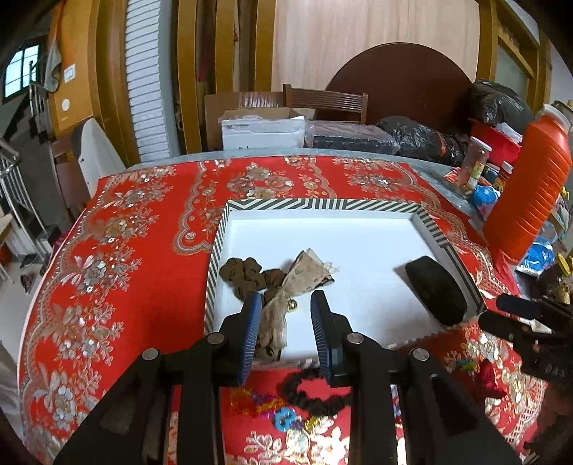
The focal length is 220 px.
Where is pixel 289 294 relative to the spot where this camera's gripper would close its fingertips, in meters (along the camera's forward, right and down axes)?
(0.084, 0.003, 0.019)

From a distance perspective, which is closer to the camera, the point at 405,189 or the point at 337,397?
the point at 337,397

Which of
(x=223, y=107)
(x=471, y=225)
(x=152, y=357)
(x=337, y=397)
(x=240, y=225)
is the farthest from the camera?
(x=223, y=107)

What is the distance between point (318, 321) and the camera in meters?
0.096

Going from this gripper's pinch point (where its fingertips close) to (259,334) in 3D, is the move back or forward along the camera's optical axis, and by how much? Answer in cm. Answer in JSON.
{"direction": "forward", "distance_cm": 4.9}

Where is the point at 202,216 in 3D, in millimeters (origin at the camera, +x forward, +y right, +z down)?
(341, -137, -39)

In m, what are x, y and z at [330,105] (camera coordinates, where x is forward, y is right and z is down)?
(0.809, 0.185, -0.582)

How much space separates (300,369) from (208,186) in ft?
1.189

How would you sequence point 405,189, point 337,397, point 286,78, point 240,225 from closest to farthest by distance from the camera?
point 337,397 → point 240,225 → point 405,189 → point 286,78

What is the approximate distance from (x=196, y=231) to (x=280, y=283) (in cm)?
17.0

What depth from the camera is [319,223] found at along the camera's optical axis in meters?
0.333

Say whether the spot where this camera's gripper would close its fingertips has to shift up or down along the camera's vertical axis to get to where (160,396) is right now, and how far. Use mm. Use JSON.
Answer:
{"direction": "down", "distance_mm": 17}

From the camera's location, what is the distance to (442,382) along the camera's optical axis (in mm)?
47

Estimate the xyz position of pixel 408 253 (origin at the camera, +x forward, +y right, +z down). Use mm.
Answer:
(299, 184, 19)

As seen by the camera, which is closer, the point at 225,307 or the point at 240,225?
the point at 225,307

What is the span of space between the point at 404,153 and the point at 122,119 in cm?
128.1

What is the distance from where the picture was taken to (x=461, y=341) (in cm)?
19.2

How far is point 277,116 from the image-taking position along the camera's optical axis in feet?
2.468

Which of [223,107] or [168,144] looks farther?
[168,144]

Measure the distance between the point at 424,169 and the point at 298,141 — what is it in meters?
0.419

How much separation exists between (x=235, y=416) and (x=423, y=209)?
15.64 inches

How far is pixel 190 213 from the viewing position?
0.347m

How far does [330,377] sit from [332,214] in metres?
0.293

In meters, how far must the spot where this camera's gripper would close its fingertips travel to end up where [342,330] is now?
0.052

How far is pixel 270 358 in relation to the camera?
0.182 m

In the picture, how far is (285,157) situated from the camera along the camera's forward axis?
1.648 ft

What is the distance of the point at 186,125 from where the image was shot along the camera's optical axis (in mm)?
866
